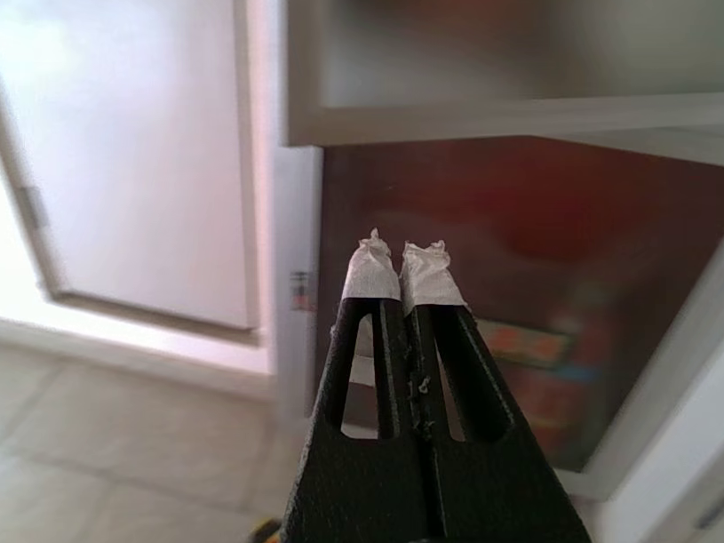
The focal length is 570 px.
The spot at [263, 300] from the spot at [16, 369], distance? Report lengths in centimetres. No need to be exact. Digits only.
71

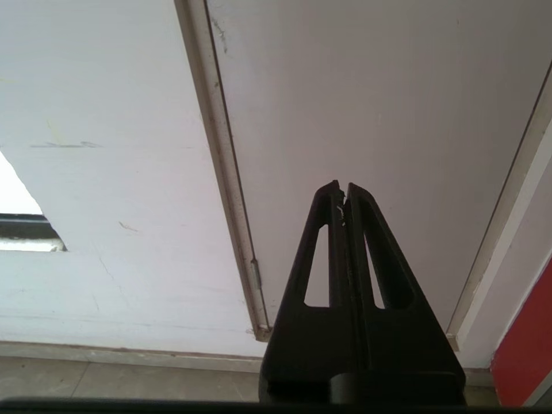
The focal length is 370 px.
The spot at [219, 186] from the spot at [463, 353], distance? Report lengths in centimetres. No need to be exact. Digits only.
79

